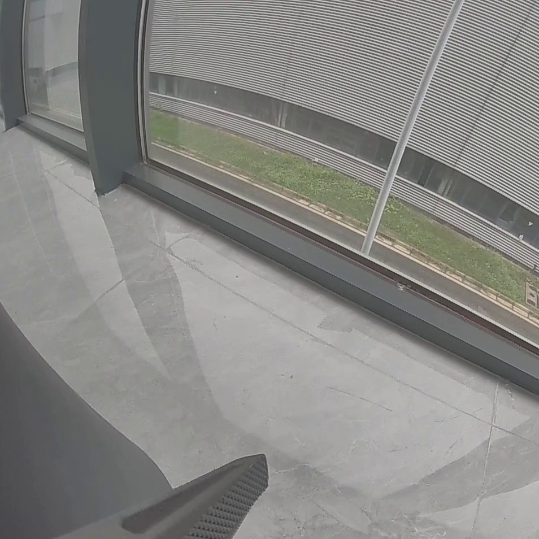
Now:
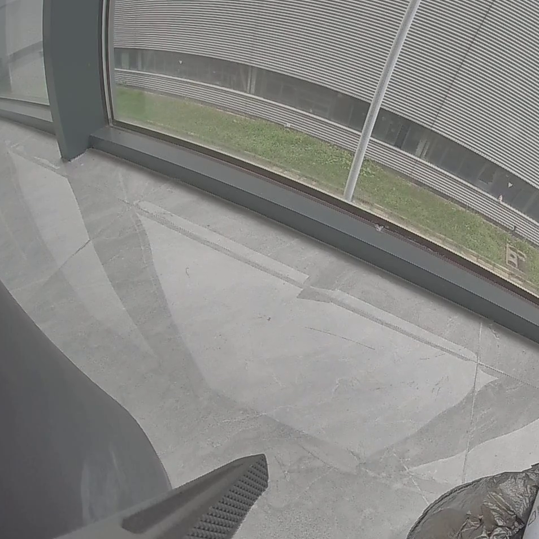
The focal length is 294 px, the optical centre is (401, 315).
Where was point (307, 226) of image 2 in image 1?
[331, 283]
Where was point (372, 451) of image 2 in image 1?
[384, 511]
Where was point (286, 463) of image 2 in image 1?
[301, 519]
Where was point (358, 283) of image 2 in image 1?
[379, 342]
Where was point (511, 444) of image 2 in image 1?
[521, 507]
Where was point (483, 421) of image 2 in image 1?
[494, 483]
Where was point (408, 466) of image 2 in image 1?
[418, 527]
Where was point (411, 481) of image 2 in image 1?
out of view
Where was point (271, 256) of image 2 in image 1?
[296, 312]
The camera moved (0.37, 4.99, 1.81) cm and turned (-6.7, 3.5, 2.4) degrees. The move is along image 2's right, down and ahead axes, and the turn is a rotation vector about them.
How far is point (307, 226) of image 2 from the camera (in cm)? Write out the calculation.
Same point in image 1: (331, 283)
Lens distortion: too large to triangulate
Depth by eye: about 56.3 cm
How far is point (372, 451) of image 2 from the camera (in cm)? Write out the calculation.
Same point in image 1: (384, 511)
Lens distortion: too large to triangulate
Depth by eye: about 39.1 cm
